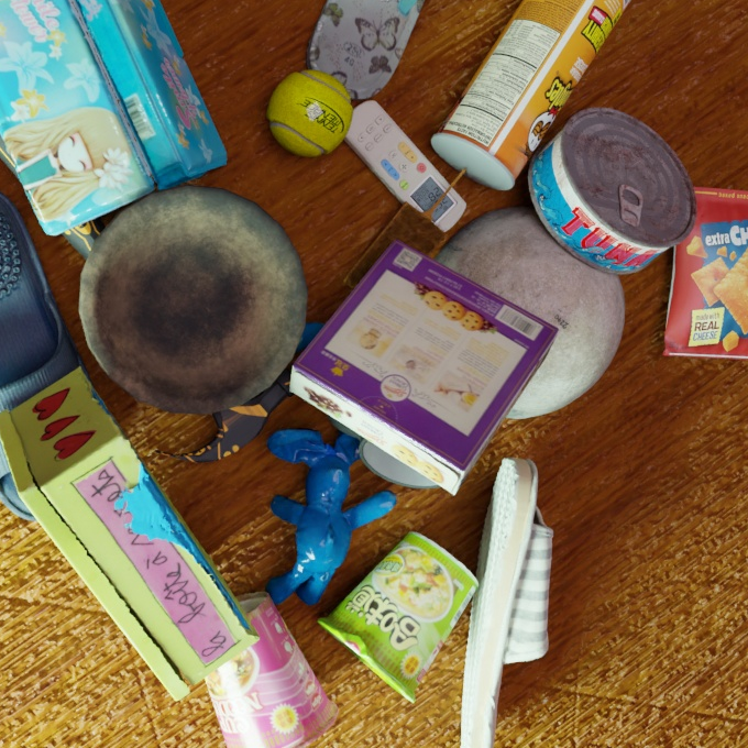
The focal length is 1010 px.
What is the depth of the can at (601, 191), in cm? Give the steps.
Opposite edges: (566, 121), (684, 239)
True size across the view ≈ 13.4 cm
Size in pixels = sqrt((684 - 566)^2 + (239 - 121)^2) = 167 px
Depth = focal length * true size / size in pixels = 1010 * 13.4 / 167 = 81.0 cm
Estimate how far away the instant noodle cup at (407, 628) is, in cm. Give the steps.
Opposite edges: (456, 559), (364, 663)
True size across the view ≈ 11.3 cm
Size in pixels = sqrt((456 - 364)^2 + (663 - 559)^2) = 139 px
Depth = focal length * true size / size in pixels = 1010 * 11.3 / 139 = 82.1 cm
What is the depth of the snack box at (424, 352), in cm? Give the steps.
Opposite edges: (337, 307), (506, 418)
True size across the view ≈ 14.8 cm
Size in pixels = sqrt((506 - 337)^2 + (418 - 307)^2) = 202 px
Depth = focal length * true size / size in pixels = 1010 * 14.8 / 202 = 74.0 cm
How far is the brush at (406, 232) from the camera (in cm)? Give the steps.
Opposite edges: (346, 285), (466, 170)
True size across the view ≈ 13.5 cm
Size in pixels = sqrt((466 - 346)^2 + (285 - 170)^2) = 166 px
Depth = focal length * true size / size in pixels = 1010 * 13.5 / 166 = 82.1 cm
